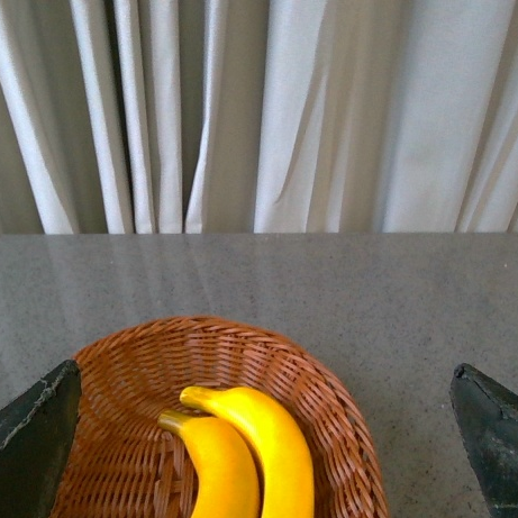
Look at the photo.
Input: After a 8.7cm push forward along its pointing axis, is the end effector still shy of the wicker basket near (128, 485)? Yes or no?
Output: yes
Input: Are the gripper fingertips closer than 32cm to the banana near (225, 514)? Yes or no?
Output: yes
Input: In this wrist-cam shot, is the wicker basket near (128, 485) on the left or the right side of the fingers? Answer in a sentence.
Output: With the gripper as reference, the wicker basket near (128, 485) sits to the left.
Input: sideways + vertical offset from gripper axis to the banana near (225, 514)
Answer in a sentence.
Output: To line the gripper up with the banana near (225, 514) in its own frame, it should move 1.1cm to the left and 17.3cm down.
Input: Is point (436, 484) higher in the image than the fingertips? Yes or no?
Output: No.
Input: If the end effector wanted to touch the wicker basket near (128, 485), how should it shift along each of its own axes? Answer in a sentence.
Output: In gripper coordinates, the offset from the fingertips to the wicker basket near (128, 485) is 8.0cm to the left, 21.7cm down and 12.1cm forward.
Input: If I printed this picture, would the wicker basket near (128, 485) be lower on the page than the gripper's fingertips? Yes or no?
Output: Yes.
